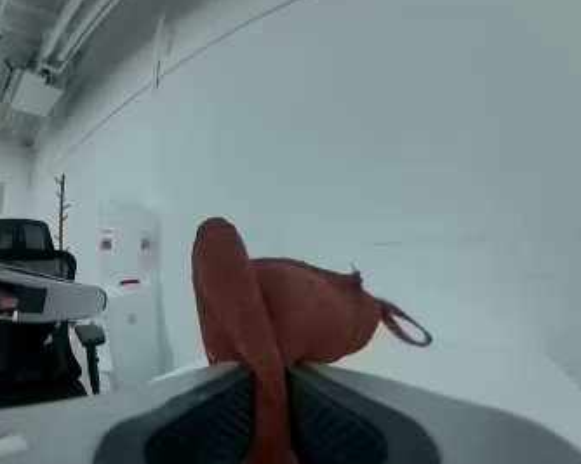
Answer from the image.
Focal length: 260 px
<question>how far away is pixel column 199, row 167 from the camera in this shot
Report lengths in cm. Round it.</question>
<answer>126</answer>
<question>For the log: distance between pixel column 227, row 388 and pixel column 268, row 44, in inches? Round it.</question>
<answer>55</answer>
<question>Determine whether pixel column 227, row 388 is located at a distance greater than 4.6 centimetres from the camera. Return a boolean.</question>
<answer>true</answer>
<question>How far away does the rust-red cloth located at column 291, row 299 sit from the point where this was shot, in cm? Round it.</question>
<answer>12</answer>
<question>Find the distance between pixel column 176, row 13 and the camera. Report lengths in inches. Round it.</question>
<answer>59</answer>
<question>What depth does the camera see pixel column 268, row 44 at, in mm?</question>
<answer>1105</answer>
